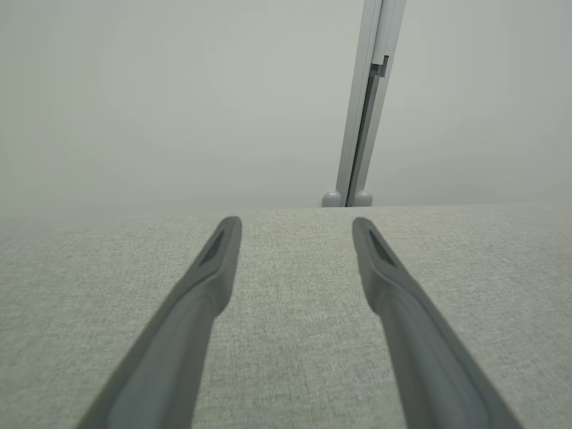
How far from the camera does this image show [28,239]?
9.60 inches

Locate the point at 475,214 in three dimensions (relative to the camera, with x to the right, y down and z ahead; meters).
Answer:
(0.205, 0.001, 0.303)

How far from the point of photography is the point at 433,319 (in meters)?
0.065

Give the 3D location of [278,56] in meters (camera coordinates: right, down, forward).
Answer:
(-0.012, -0.253, 0.461)

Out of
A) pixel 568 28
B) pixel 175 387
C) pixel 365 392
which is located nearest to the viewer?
pixel 175 387

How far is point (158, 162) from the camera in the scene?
0.529 m

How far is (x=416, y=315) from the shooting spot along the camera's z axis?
0.218 feet

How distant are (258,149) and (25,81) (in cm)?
36.3

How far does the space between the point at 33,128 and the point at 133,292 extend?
1.522 feet

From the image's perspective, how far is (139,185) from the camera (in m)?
0.544

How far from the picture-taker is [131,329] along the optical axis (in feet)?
0.534

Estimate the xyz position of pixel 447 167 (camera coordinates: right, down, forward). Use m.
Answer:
(0.347, -0.102, 0.603)

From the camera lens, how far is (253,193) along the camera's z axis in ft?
1.897

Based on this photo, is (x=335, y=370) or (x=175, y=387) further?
(x=335, y=370)

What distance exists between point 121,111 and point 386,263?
524mm

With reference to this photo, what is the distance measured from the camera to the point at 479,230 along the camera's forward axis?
268 millimetres

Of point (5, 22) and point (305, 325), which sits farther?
point (5, 22)

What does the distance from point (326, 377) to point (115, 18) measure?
1.708ft

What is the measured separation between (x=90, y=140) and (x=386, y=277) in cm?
56.5

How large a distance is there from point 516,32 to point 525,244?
46.4cm

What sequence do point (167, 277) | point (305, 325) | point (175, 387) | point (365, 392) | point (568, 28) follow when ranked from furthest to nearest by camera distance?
point (568, 28) → point (167, 277) → point (305, 325) → point (365, 392) → point (175, 387)

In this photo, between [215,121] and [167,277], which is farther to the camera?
[215,121]

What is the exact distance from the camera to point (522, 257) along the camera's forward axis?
0.749 ft
